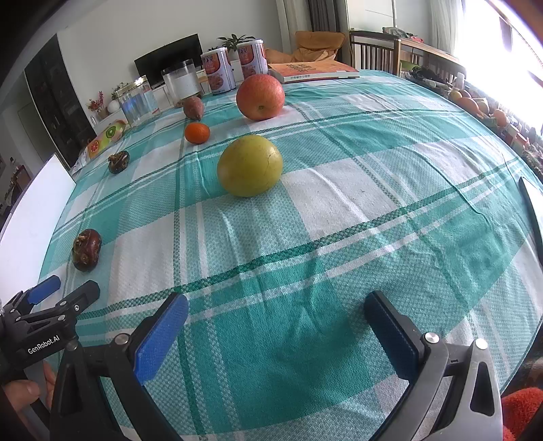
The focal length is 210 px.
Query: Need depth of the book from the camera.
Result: 378 millimetres
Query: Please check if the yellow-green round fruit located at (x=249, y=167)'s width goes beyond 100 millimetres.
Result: no
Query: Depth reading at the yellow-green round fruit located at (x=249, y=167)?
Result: 144 millimetres
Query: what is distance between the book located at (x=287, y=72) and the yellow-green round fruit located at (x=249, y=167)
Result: 404 millimetres
